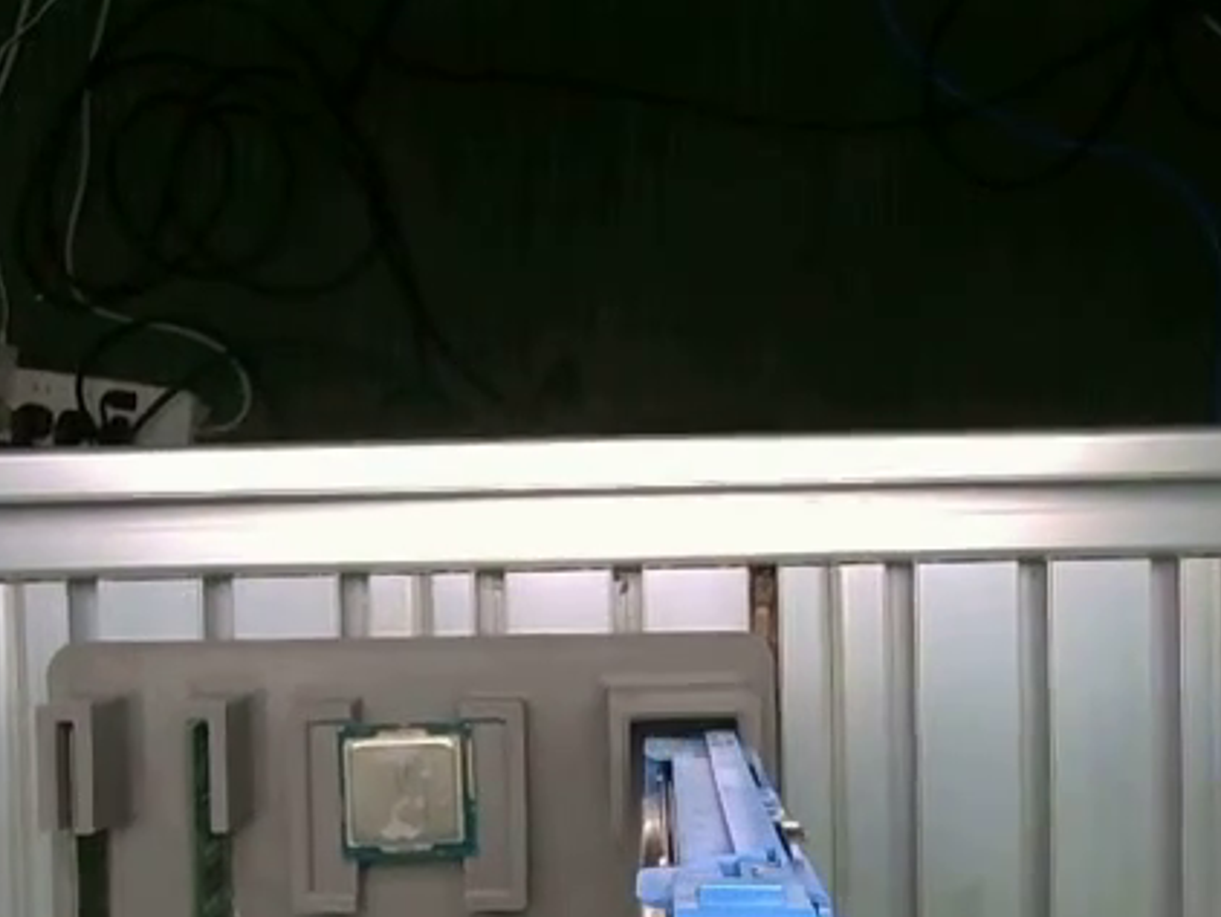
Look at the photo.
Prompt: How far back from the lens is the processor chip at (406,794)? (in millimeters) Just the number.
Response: 315

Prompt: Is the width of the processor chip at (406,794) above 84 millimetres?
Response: no

